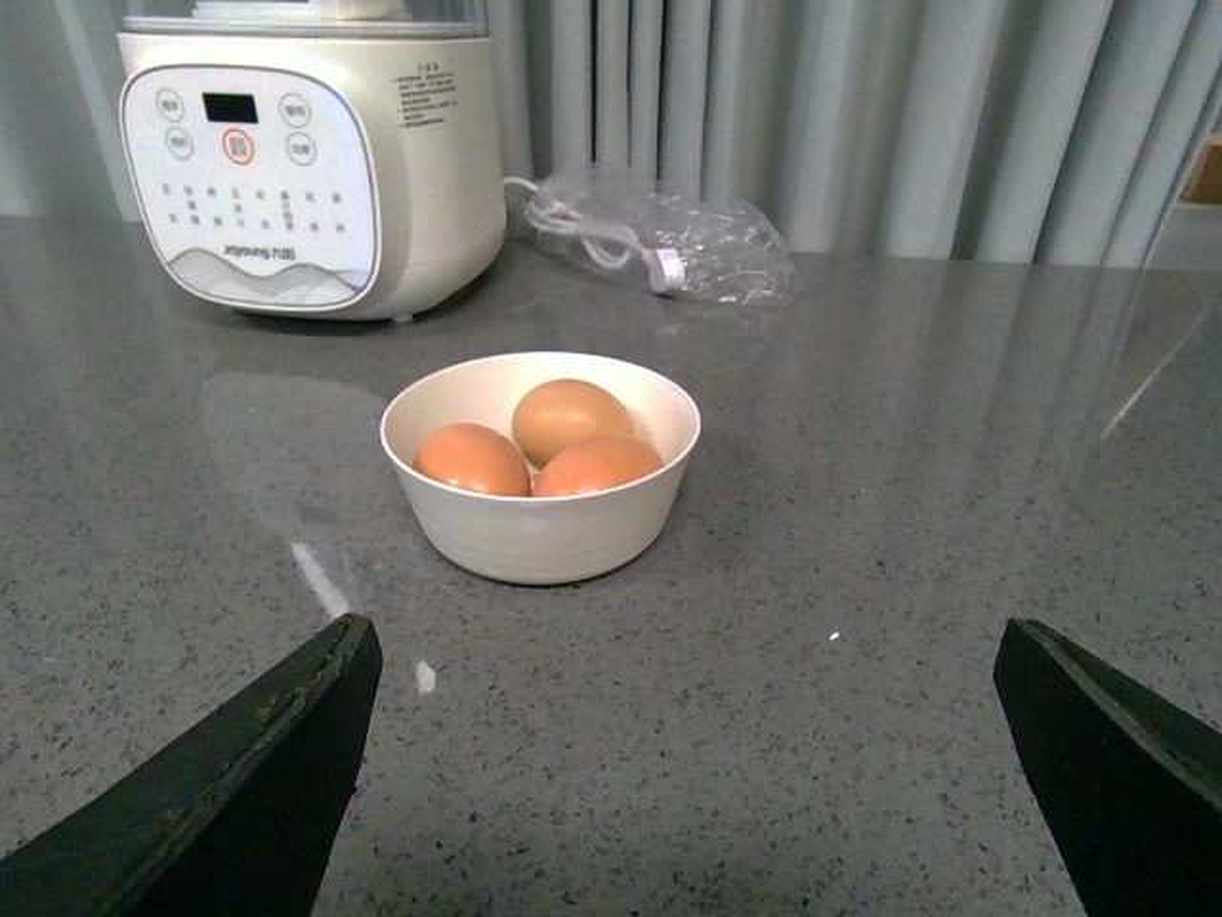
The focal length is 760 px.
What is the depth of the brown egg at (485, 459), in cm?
27.7
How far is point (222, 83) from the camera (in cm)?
39.5
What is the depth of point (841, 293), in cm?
57.8
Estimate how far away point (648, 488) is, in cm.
25.3
